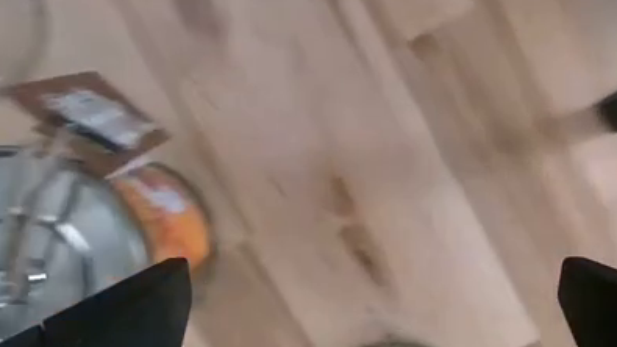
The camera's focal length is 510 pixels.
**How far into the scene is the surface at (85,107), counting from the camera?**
~16.2 centimetres.

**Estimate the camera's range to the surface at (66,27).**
~23.1 centimetres.

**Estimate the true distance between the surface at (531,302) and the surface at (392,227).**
~7.1 centimetres.

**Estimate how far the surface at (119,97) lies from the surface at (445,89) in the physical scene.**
~14.5 centimetres.

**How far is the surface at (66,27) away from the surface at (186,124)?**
~6.8 centimetres.

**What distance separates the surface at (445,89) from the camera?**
~22.2 centimetres.

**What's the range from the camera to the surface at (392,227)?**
~22.2 centimetres.

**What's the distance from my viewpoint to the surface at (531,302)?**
~21.9 centimetres.

